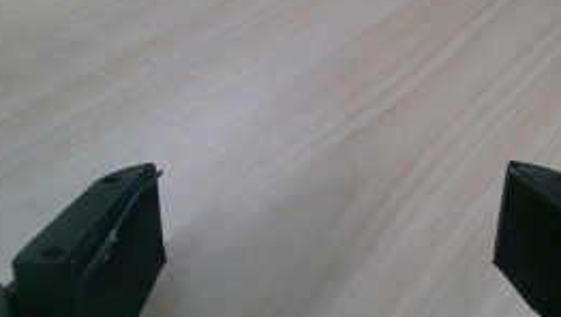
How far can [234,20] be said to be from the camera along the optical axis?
0.16 m

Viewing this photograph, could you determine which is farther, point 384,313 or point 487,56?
point 487,56

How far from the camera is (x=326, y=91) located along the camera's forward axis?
0.15m

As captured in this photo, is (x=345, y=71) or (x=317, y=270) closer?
(x=317, y=270)

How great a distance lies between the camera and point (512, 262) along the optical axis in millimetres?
91

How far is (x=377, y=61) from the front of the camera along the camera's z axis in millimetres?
163

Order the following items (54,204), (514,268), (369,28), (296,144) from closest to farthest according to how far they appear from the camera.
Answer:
(514,268) → (54,204) → (296,144) → (369,28)

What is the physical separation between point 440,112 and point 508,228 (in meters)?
0.07

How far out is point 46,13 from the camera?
0.14 metres

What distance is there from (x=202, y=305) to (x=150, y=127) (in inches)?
2.06

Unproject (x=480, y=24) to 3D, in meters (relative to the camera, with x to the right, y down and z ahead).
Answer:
(0.079, -0.053, 0.182)

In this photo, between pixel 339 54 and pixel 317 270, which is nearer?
pixel 317 270

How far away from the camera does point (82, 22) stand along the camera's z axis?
14.3 cm

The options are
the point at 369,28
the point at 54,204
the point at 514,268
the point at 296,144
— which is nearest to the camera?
the point at 514,268

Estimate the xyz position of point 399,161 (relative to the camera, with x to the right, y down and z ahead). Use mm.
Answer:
(38, 1, 149)

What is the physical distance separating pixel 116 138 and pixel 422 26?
4.61 inches

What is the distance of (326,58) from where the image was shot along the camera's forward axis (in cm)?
15.8

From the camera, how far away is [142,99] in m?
0.14

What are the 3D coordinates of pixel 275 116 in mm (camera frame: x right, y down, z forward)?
(-2, -13, 145)

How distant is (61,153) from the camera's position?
126 mm

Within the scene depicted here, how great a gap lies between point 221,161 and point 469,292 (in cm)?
8.3

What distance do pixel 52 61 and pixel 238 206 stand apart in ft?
0.23
